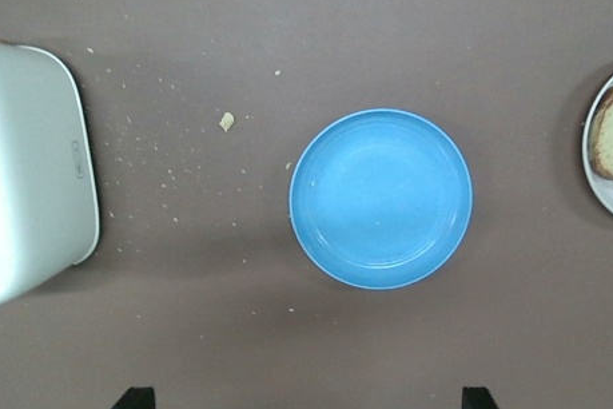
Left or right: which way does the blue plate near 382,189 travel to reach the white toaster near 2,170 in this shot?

left

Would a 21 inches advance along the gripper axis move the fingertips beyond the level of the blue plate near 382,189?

yep

